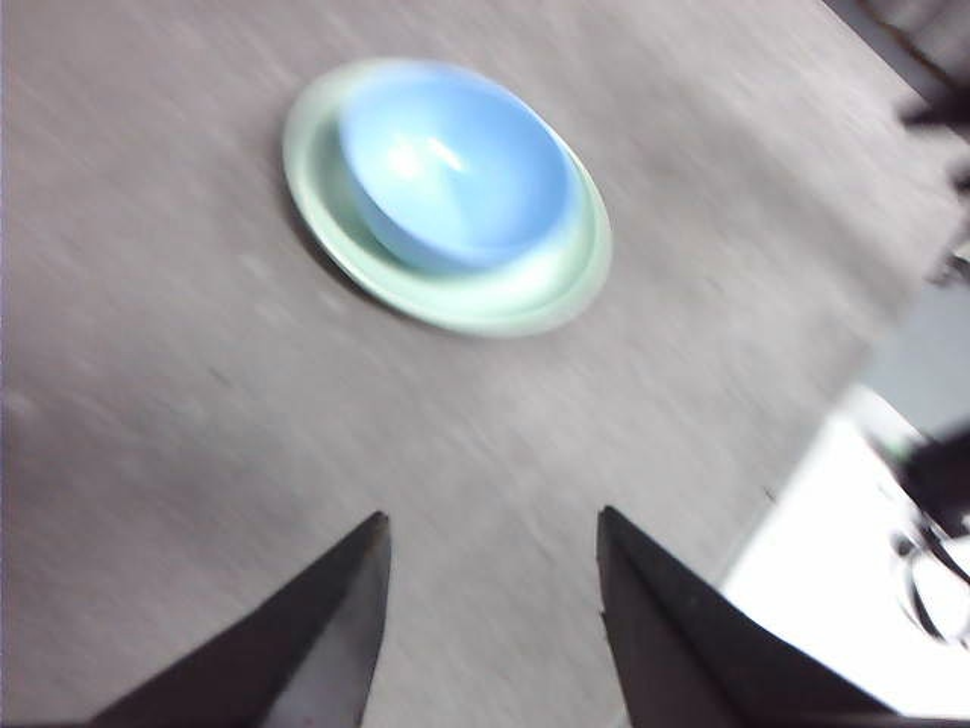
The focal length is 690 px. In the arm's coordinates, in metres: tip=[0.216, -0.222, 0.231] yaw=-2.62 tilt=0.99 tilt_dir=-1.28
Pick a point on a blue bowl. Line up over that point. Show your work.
Blue bowl: at (455, 167)
Going straight down, the gripper lands at: (329, 705)
Error right in the image ≈ 0.035 m
Error up in the image ≈ 0.321 m
Image right, in the arm's axes = (cos(yaw), sin(yaw)) = (cos(-2.62), sin(-2.62)) = (-0.867, -0.498)
Image up, in the arm's axes = (-sin(yaw), cos(yaw)) = (0.498, -0.867)
Move = error right * image right + error up * image up = 0.035 * (-0.867, -0.498) + 0.321 * (0.498, -0.867) = (0.130, -0.296) m
Target = tip + move = (0.216, -0.222) + (0.130, -0.296) = (0.346, -0.518) m
Length of the move = sqrt(0.130^2 + (-0.296)^2) = 0.323 m
Lined up before the move (within 0.02 m)? 0.323 >= 0.02, so no
